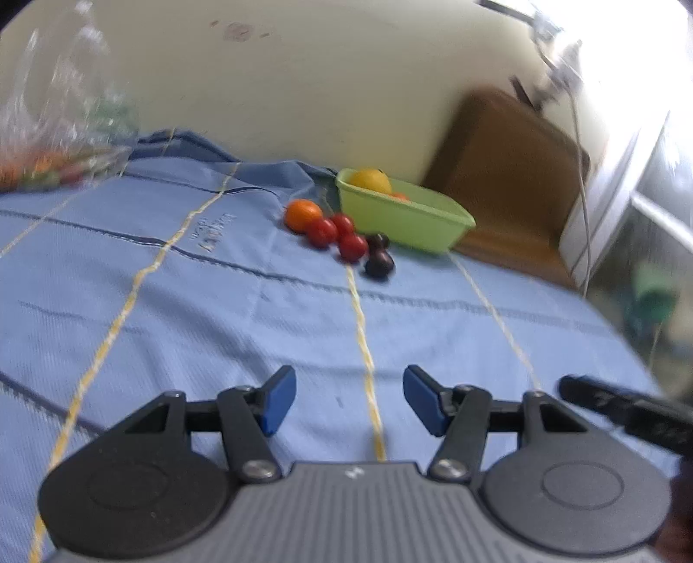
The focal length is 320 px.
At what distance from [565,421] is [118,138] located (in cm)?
49.2

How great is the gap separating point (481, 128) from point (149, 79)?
1.689 ft

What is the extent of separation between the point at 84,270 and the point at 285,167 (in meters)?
0.310

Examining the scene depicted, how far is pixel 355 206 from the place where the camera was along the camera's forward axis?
0.351 m

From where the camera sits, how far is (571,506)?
4.2 cm

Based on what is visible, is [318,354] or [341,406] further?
[318,354]

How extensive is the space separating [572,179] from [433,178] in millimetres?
323

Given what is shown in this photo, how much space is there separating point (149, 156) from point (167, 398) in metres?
0.429

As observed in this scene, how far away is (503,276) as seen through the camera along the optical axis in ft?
1.384

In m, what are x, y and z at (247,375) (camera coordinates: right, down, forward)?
(-0.056, 0.041, 0.160)

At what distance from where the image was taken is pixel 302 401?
159mm

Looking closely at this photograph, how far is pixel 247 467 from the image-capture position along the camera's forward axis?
61mm

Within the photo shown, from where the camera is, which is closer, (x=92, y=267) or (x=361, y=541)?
(x=361, y=541)

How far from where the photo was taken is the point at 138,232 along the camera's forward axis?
226 millimetres

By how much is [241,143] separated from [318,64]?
6.31 inches

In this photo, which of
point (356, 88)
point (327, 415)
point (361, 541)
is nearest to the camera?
point (361, 541)

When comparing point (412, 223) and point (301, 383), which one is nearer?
point (301, 383)

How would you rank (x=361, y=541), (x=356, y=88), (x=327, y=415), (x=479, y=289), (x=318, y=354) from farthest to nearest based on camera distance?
(x=356, y=88) > (x=479, y=289) > (x=318, y=354) > (x=327, y=415) > (x=361, y=541)

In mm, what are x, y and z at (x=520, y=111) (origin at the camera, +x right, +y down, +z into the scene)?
(277, -310, 420)

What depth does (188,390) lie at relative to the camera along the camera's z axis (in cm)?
13.9

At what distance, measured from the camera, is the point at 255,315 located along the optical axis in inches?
7.85

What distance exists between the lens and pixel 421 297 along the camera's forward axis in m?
0.289

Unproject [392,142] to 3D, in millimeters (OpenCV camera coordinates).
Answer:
(59, -241, 458)
